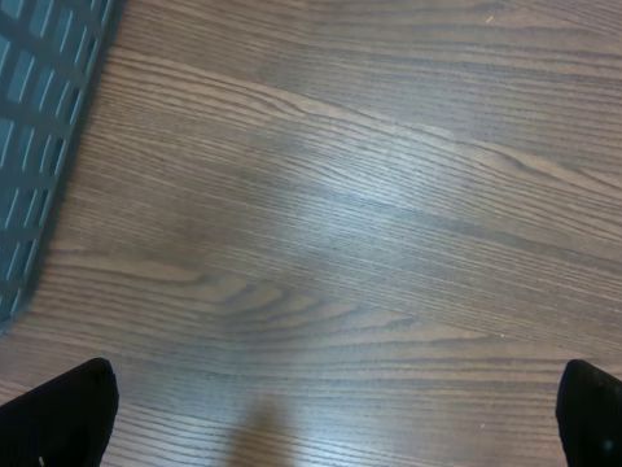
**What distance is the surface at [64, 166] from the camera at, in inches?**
approx. 12.8 inches

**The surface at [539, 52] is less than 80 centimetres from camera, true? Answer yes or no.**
yes

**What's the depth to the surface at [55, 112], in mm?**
approx. 274 millimetres

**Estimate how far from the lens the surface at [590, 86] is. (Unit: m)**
approx. 0.357 metres

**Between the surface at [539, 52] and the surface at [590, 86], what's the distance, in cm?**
approx. 5.5 centimetres

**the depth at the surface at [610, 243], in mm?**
approx. 363 millimetres

